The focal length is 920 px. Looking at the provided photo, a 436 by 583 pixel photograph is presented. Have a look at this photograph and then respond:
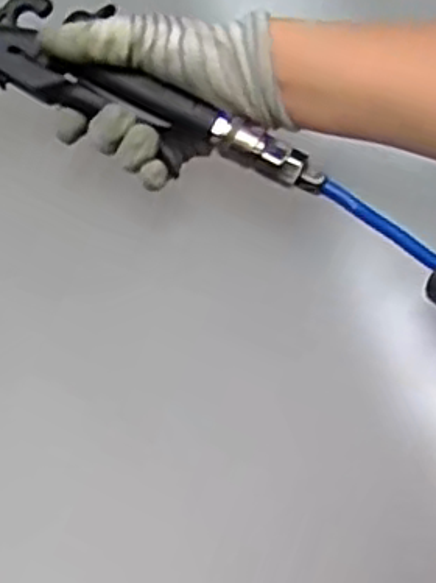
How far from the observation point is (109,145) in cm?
50.6

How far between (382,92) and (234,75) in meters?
0.08

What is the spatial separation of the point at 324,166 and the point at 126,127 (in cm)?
13.3

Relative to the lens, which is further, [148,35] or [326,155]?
[326,155]

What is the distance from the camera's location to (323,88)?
47.8 cm

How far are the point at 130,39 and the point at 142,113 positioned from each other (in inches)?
1.76

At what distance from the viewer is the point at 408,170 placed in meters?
0.54

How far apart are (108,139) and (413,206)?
189mm

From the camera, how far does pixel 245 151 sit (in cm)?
50.3

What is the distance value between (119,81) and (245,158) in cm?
8.3

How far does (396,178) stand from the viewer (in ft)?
1.80

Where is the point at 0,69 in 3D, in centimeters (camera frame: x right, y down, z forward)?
(-12.4, -12.7, 51.8)

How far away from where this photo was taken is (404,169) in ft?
1.78

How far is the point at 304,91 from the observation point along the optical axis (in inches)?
19.11

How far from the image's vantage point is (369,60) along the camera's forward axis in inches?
18.17

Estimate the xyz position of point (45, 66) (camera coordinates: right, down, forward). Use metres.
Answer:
(-0.097, -0.127, 0.512)

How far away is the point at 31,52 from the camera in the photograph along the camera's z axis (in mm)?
512

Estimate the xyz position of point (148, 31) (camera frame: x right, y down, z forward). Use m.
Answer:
(-0.037, -0.138, 0.485)

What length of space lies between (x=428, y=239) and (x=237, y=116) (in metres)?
0.15
